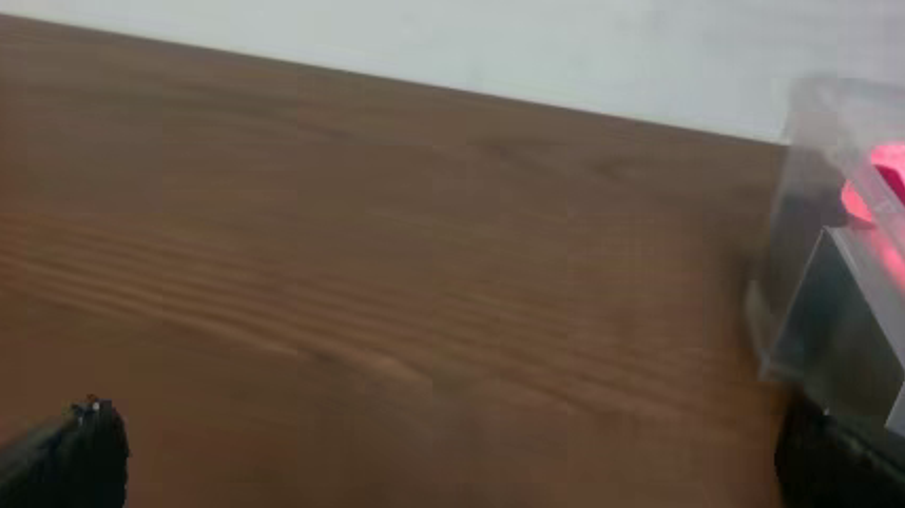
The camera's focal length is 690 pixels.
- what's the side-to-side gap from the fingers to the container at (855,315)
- About 15.7 centimeters right.
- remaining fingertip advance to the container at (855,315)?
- Approx. 13.7 centimeters.
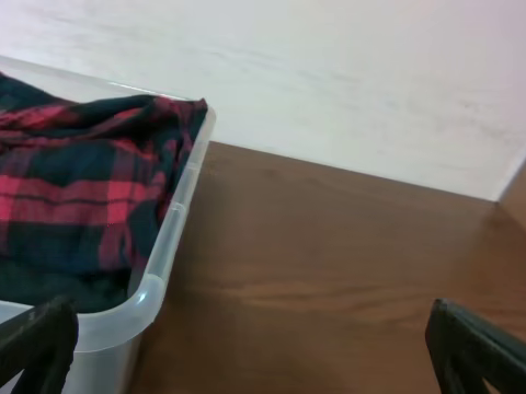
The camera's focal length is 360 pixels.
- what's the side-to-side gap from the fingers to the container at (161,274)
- About 3.9 centimeters left.
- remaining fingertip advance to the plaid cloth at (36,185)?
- Approx. 11.2 centimeters.
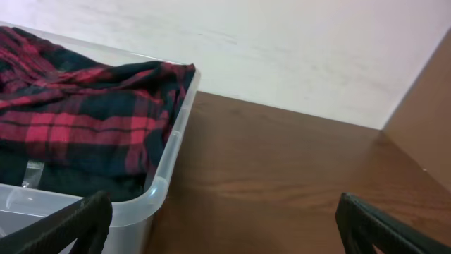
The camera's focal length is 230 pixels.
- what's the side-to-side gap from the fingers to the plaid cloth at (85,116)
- About 12.4 centimeters left.
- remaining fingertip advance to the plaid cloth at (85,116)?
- Approx. 11.6 centimeters.
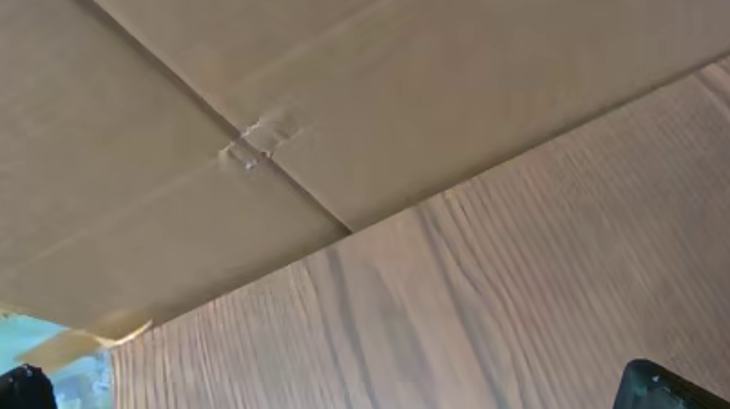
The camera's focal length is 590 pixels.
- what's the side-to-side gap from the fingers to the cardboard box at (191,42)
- About 5.7 centimeters left.
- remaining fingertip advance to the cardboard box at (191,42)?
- Approx. 18.8 centimeters.
